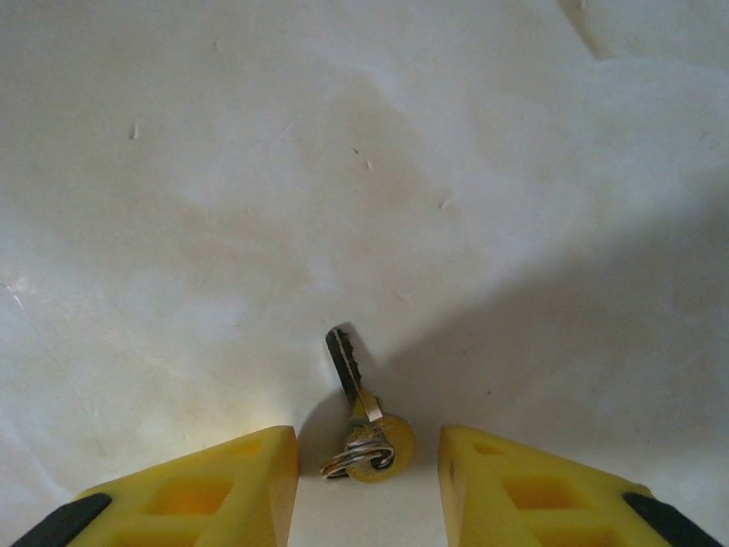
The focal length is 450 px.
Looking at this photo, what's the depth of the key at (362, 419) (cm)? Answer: 9.2 cm from the camera.
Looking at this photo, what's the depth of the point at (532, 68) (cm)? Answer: 8.4 cm from the camera.
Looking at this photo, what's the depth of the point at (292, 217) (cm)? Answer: 8.4 cm from the camera.
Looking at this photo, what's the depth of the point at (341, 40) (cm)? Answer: 7.9 cm from the camera.
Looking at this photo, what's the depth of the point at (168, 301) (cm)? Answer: 8.5 cm from the camera.
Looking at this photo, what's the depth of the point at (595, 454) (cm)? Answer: 10.2 cm from the camera.
